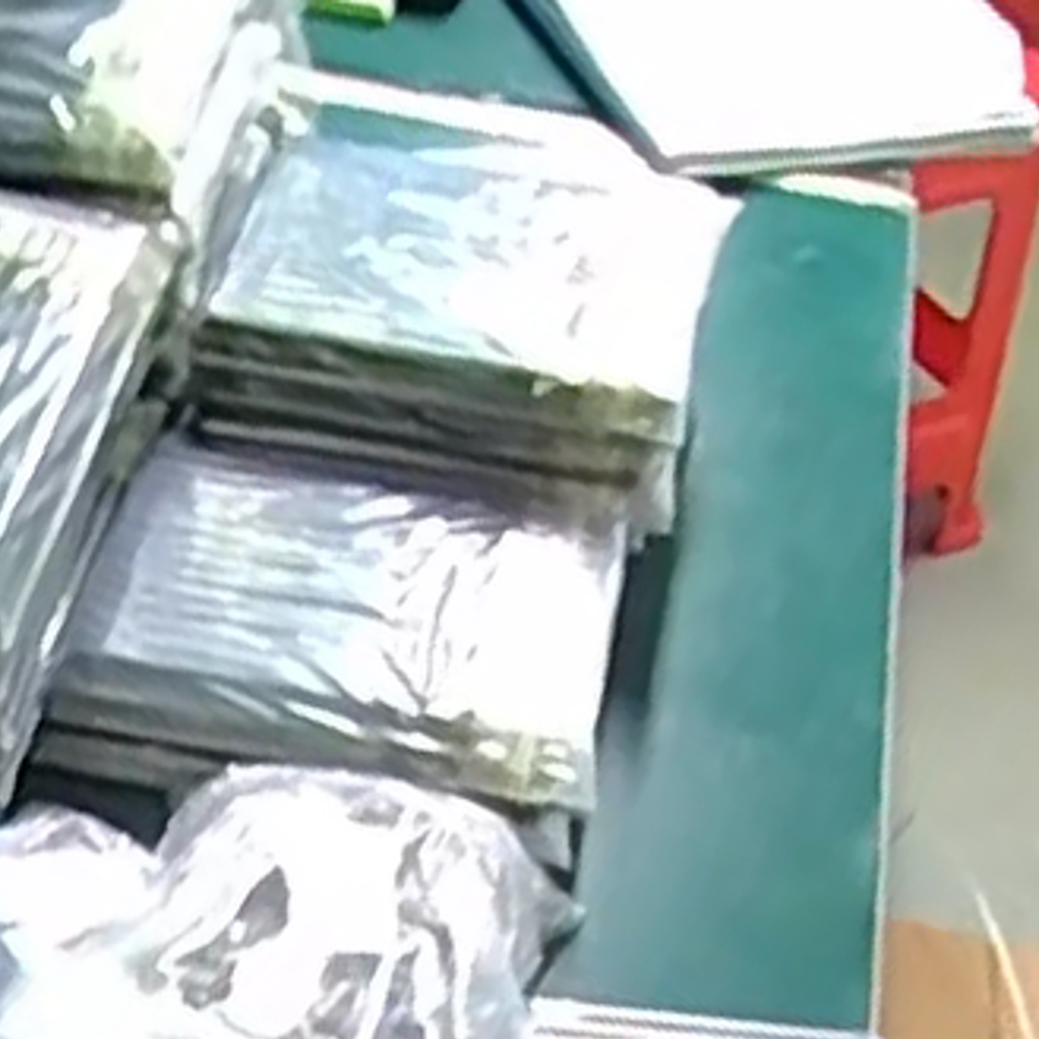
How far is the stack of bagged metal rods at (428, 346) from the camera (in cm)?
72.6
